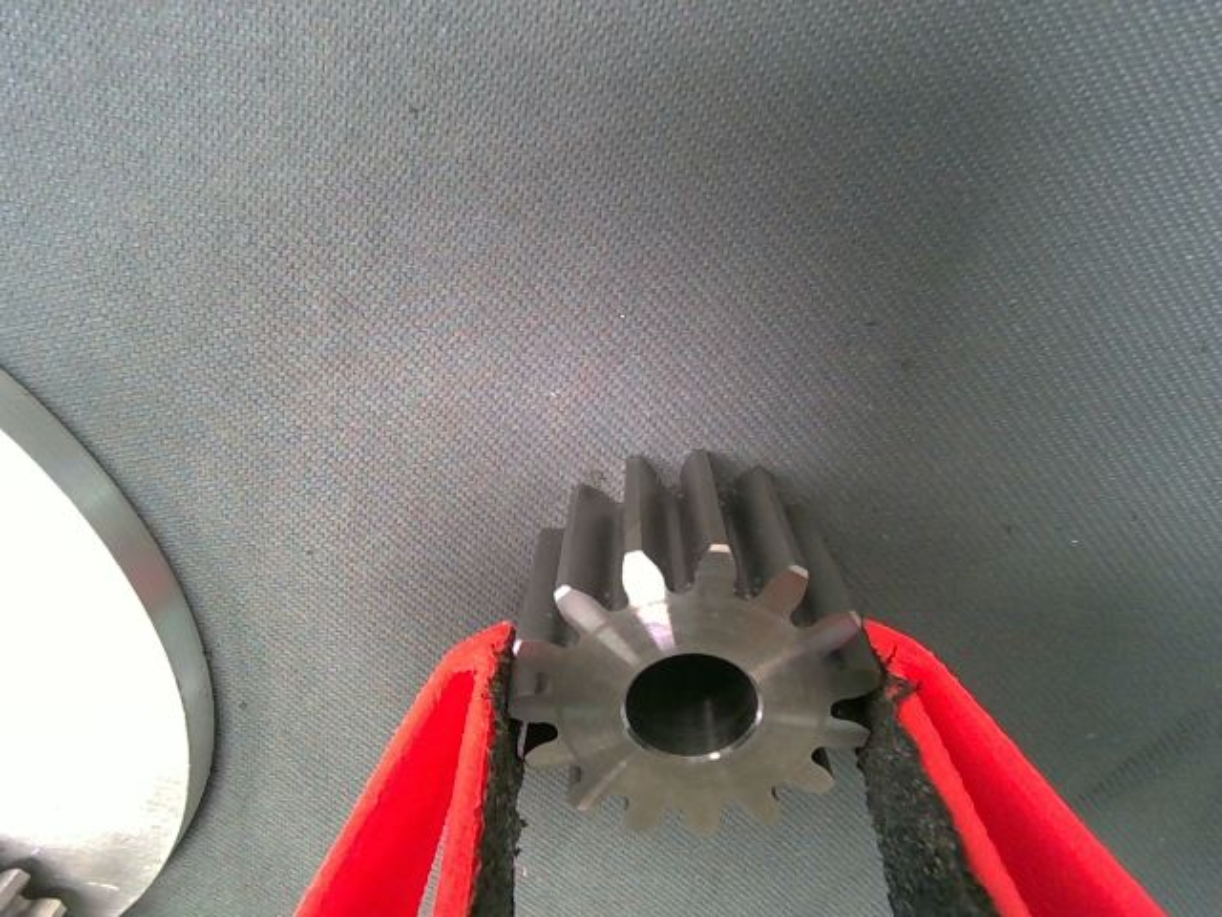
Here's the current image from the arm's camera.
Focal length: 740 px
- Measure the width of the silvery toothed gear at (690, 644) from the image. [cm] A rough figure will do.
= 4
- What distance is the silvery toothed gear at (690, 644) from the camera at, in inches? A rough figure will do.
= 3
